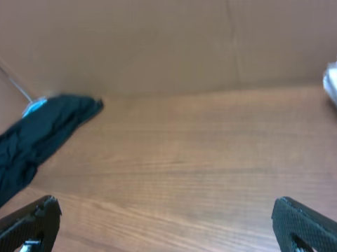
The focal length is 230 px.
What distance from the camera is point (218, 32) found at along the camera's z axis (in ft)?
1.709

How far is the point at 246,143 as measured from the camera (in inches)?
18.27

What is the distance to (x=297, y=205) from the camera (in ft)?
0.268

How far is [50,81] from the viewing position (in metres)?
0.827

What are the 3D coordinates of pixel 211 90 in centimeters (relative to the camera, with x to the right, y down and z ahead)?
(12.0, -10.2, 64.4)

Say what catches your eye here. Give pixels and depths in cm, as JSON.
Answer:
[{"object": "cardboard wall", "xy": [154, 42], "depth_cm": 58.3}]

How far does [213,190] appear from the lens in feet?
1.332

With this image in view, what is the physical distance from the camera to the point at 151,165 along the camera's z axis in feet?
1.629

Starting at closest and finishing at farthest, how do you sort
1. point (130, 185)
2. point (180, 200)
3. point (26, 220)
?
point (26, 220)
point (180, 200)
point (130, 185)

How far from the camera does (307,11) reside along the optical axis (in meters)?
0.445

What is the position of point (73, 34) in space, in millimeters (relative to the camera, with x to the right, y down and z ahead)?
(-270, -260, 637)

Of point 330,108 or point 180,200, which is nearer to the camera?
point 180,200

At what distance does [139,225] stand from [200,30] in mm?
438

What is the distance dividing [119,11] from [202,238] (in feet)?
1.711

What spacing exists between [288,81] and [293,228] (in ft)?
1.845

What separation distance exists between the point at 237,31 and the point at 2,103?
93.7 centimetres

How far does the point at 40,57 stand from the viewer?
744mm

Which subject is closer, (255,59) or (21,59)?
(255,59)
